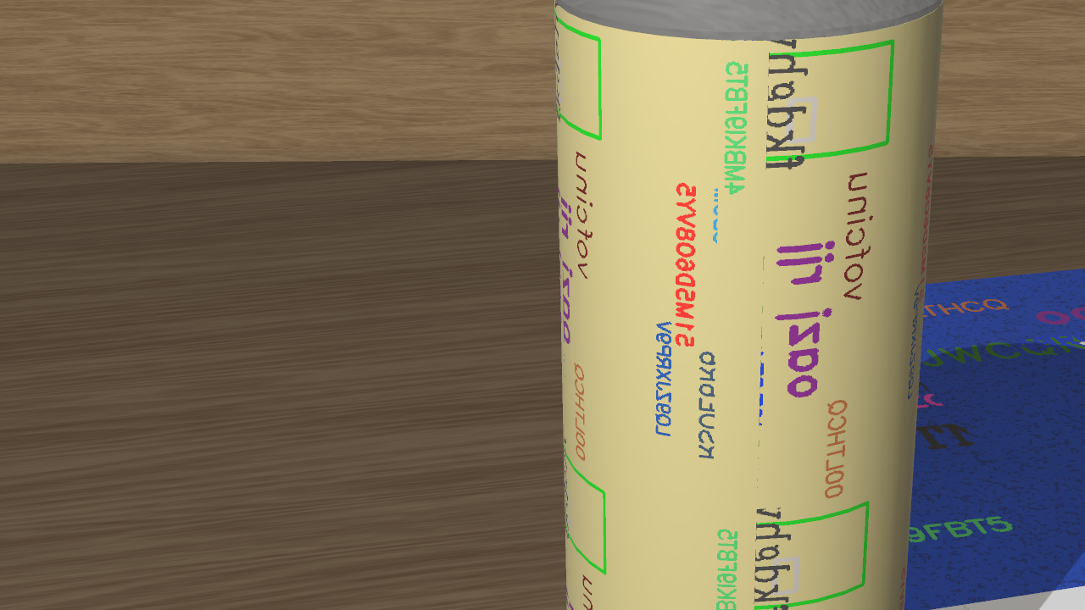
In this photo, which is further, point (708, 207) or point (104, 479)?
point (104, 479)

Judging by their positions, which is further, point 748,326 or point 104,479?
point 104,479

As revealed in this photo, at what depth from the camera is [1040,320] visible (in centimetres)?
46.1

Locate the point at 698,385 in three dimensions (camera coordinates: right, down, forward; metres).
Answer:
(0.021, 0.011, 0.238)

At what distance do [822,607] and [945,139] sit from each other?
8.703 ft

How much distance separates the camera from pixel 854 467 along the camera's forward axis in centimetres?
24.6

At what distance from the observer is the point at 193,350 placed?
2.187 m

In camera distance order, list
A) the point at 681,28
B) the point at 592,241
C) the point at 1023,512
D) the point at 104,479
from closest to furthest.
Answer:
the point at 681,28
the point at 592,241
the point at 1023,512
the point at 104,479

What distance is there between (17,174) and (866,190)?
2781 millimetres

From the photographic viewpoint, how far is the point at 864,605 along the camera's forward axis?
257 millimetres

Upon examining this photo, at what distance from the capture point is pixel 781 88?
0.726ft

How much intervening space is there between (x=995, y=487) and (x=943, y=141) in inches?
99.15

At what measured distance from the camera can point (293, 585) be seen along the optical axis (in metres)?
1.672

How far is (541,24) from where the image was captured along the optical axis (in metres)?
2.778

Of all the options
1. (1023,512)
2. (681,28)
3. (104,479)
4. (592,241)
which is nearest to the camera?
(681,28)

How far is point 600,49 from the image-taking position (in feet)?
0.753

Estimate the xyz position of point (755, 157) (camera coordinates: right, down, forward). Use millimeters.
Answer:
(27, -19, 225)

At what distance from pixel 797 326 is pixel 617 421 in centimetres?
3.0

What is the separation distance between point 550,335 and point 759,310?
1.971 meters

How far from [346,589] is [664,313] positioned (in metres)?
1.465

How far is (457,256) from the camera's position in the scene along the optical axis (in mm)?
2467

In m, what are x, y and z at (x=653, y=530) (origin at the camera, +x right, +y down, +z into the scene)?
(0.016, 0.032, 0.250)
